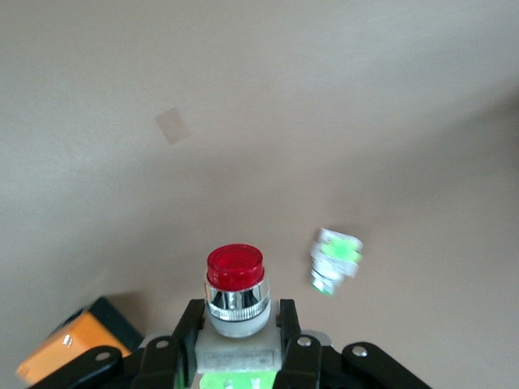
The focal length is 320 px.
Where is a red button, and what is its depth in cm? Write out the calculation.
Location: (235, 265)
Endpoints: (208, 267), (263, 267)
Size in pixels = 263 - 208 = 55 px
Real size ≈ 2.4 cm
Distance = focal length * real size / size in pixels = 320 * 2.4 / 55 = 14.0 cm
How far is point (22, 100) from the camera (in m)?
0.295
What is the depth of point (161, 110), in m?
0.299
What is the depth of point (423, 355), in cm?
38.2
